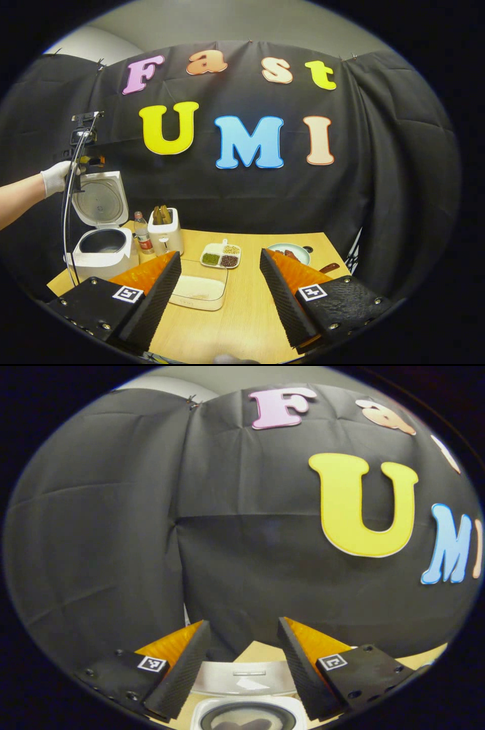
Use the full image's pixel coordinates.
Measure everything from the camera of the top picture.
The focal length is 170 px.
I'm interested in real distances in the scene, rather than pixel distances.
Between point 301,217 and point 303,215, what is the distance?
17 millimetres

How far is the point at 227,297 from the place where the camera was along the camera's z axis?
384mm

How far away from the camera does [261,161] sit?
815 millimetres

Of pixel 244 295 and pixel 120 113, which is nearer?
pixel 244 295

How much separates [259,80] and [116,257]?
3.519 ft

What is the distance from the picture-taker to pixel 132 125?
0.714 metres

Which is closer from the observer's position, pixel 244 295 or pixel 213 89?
pixel 244 295

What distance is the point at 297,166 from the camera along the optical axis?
81.7 cm

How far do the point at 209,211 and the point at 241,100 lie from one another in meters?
0.689

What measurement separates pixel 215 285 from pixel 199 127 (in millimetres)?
785

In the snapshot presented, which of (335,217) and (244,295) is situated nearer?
(244,295)

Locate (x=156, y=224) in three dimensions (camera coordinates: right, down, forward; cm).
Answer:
(-33.1, 19.0, 55.2)

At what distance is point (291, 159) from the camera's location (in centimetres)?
81.1

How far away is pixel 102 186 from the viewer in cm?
41.1

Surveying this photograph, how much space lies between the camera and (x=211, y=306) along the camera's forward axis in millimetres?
319

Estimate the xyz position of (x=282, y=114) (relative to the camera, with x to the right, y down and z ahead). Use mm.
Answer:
(219, -392, 770)

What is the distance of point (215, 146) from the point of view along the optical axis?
0.787 metres
